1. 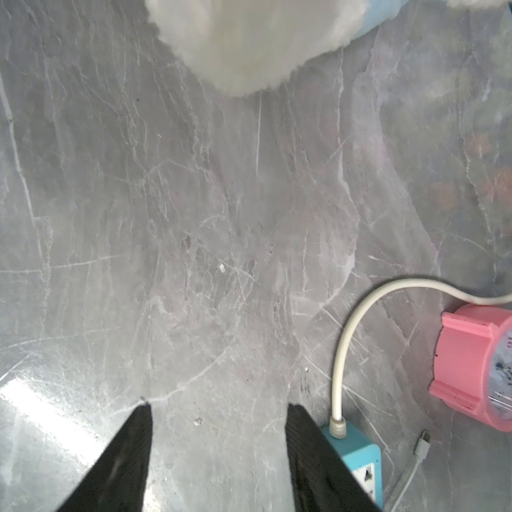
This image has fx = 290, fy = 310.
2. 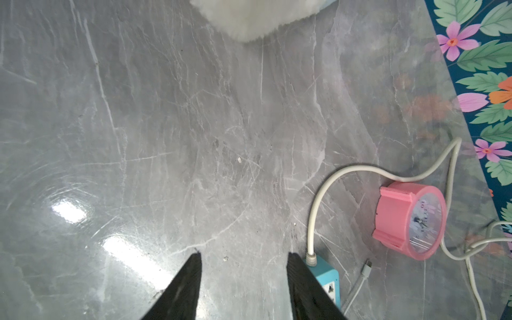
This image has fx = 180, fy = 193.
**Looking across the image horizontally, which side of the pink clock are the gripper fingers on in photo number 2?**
left

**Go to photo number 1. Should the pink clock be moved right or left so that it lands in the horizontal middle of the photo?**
left

